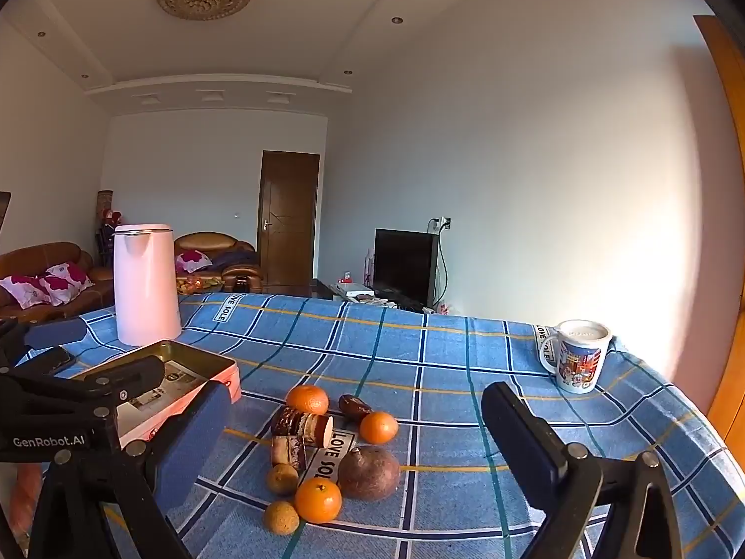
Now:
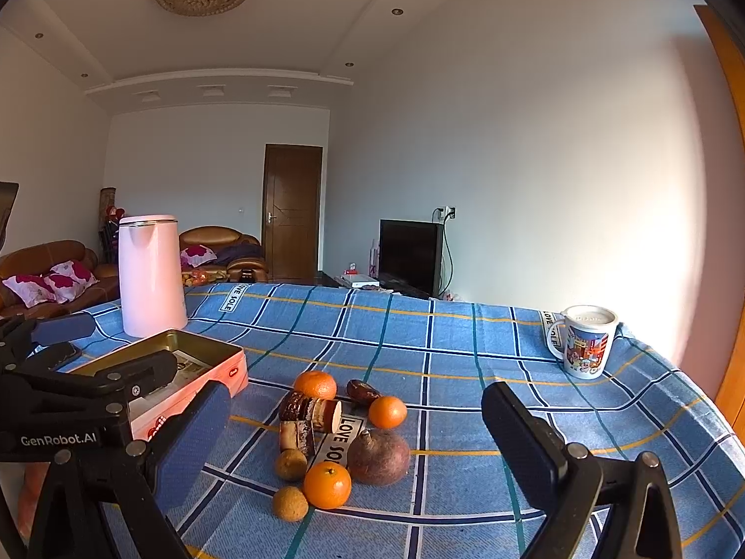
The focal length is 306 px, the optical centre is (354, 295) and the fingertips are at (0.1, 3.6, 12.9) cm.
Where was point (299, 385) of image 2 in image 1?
[291, 399]
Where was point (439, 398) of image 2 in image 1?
[430, 413]
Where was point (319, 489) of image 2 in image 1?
[310, 503]
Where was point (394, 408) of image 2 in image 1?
[385, 424]
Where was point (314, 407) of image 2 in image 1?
[306, 422]
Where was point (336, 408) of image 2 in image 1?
[327, 423]
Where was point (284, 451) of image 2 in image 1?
[276, 465]
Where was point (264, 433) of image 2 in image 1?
[257, 446]
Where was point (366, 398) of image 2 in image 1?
[358, 413]
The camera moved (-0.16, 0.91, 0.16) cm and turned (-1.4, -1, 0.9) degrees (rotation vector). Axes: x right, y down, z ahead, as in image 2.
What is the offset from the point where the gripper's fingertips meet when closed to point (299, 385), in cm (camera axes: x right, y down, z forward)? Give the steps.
Same point in image 1: (291, 399)
Lens distortion: small
Without the rotation = (291, 399) rotated by (1.4, 1, -0.9) degrees = (299, 391)
Shift in y = 391 - 385 = 6 px, too small to triangulate
Depth by eye ~ 31.3 cm
Right of the camera ~ -5.9 cm
Down from the camera ~ 9.5 cm
From the fingertips = (right, down, depth) - fingertips = (-5.9, 9.5, 31.3) - (0.1, 3.6, 12.9) = (-6.0, 5.9, 18.4) cm
If I closed now, would that point be between the fingertips? no
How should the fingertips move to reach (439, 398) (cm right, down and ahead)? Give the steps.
Same point in image 1: (430, 413)
Lens distortion: small
Without the rotation = (430, 413) rotated by (1.4, 1, -0.9) degrees = (437, 404)
Shift in y = 404 - 398 = 6 px, too small to triangulate
Depth by eye ~ 34.1 cm
Right of the camera ~ 10.2 cm
Down from the camera ~ 12.3 cm
From the fingertips = (right, down, depth) - fingertips = (10.2, 12.3, 34.1) - (0.1, 3.6, 12.9) = (10.1, 8.7, 21.2) cm
If I closed now, would that point be between the fingertips? no
